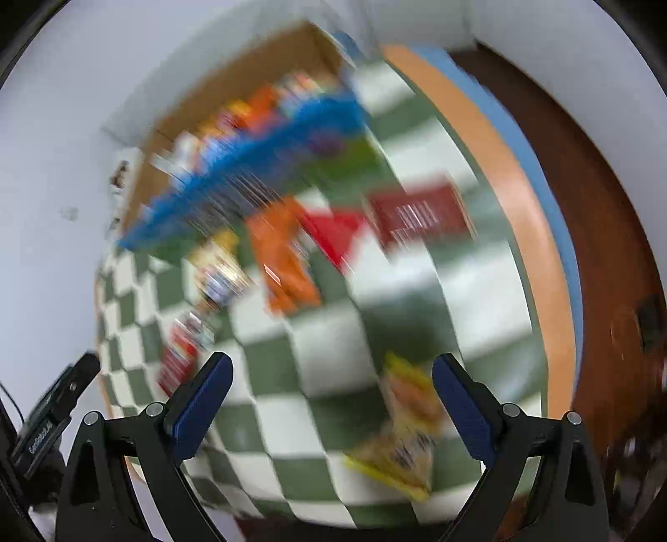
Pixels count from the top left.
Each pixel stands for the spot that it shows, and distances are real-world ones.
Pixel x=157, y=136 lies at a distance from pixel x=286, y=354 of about 0.422 m.
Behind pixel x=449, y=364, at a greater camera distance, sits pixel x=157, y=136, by 0.228 m.
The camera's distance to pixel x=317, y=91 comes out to 0.276 m.
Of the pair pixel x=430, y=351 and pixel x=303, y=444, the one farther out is pixel x=303, y=444.
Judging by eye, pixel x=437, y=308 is 0.206 m from the camera.
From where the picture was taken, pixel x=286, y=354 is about 0.260 m away.
